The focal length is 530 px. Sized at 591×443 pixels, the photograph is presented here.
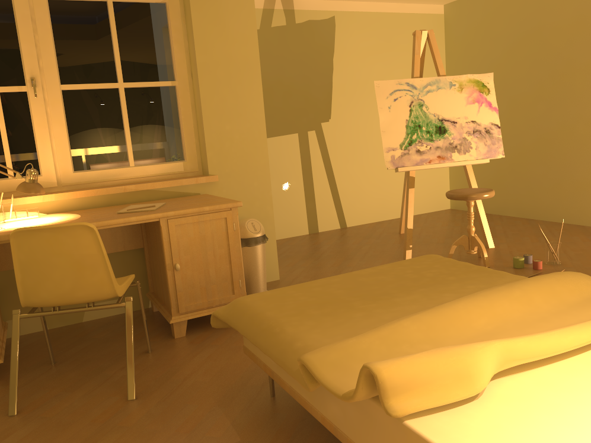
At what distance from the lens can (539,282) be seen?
187 cm

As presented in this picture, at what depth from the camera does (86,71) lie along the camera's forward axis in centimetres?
335

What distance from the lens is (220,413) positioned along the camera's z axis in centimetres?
210

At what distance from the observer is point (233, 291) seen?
3074 millimetres

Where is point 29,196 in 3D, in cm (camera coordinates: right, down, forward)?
(-159, -15, 314)

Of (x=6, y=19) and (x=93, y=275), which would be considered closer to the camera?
(x=93, y=275)

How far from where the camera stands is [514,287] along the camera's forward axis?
1826 mm

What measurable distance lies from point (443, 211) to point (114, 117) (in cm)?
422

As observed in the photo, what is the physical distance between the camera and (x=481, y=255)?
3.86 m

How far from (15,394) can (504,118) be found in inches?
201

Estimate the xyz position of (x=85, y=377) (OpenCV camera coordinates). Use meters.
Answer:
(-1.02, 0.76, 2.54)

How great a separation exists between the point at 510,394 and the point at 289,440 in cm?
86

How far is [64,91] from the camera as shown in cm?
331

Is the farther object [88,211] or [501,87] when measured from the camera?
[501,87]

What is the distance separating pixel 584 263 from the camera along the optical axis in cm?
373

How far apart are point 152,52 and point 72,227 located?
5.74 ft

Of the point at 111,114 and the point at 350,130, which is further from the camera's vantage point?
the point at 350,130

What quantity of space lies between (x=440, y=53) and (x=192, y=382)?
5133mm

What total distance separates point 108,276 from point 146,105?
1600 mm

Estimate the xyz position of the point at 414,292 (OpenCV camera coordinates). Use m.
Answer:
(0.47, 0.28, 2.07)

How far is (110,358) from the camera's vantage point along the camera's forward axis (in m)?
2.75

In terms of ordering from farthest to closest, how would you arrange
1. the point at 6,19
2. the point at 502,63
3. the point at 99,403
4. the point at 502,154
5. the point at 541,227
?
the point at 502,63 → the point at 541,227 → the point at 502,154 → the point at 6,19 → the point at 99,403

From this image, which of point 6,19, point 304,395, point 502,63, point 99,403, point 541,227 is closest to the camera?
point 304,395
